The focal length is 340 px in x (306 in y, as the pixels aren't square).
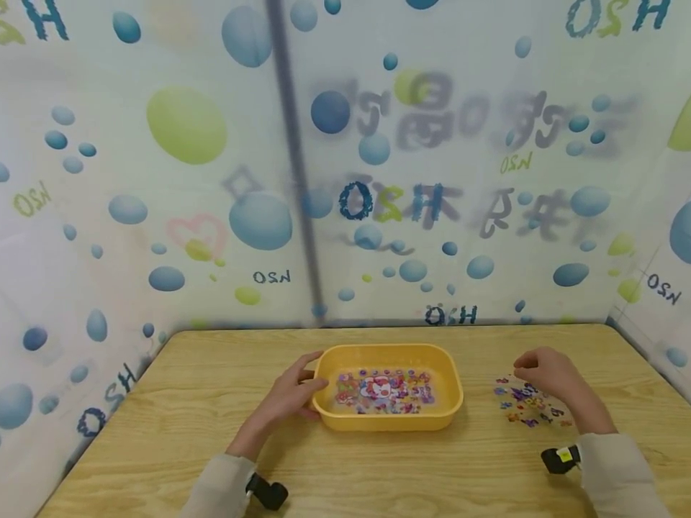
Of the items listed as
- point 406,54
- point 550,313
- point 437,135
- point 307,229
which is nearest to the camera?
point 406,54

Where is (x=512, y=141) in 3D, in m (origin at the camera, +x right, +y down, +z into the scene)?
(0.284, -0.221, 0.567)

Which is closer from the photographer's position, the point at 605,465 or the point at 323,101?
the point at 605,465

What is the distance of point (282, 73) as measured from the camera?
0.52 meters

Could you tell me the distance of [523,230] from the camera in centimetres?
66.7

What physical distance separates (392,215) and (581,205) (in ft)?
1.15

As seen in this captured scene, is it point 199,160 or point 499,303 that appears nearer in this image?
point 199,160

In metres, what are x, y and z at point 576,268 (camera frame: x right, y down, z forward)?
(0.471, 0.022, 0.676)

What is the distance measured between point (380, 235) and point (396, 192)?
10.2cm

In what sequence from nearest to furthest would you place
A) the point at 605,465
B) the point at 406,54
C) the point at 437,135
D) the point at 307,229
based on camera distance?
the point at 605,465
the point at 406,54
the point at 437,135
the point at 307,229

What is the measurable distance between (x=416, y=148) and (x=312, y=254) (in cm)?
30.0

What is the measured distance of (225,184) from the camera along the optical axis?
0.63 metres

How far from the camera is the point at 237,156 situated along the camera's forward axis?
600 millimetres

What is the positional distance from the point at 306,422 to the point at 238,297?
0.32m

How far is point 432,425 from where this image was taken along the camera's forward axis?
0.54m

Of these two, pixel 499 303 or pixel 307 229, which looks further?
pixel 499 303

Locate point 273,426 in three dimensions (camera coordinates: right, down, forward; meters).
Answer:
(-0.099, 0.259, 0.480)

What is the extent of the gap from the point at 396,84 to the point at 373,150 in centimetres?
11.8

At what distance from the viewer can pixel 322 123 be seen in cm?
55.8

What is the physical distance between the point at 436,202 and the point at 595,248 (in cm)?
33.5

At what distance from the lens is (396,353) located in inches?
26.51

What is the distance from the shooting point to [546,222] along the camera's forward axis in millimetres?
648

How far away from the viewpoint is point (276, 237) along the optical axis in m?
0.67
